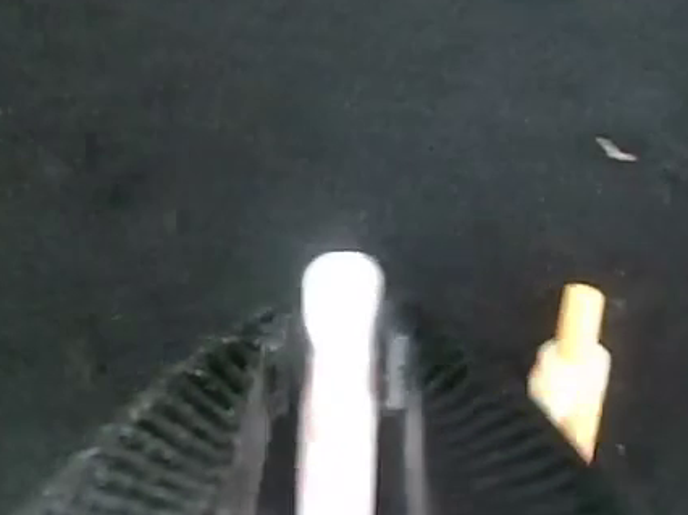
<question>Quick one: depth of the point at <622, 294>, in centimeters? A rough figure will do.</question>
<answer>Roughly 13 centimeters</answer>
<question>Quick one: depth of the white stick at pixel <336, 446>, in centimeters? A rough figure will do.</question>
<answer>Roughly 13 centimeters</answer>
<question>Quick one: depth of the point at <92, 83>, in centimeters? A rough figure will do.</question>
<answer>Roughly 12 centimeters</answer>
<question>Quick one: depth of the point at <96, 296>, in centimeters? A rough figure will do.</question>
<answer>Roughly 13 centimeters</answer>
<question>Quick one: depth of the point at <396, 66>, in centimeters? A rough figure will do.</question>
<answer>Roughly 12 centimeters</answer>
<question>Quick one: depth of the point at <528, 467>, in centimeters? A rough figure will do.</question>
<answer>Roughly 9 centimeters</answer>
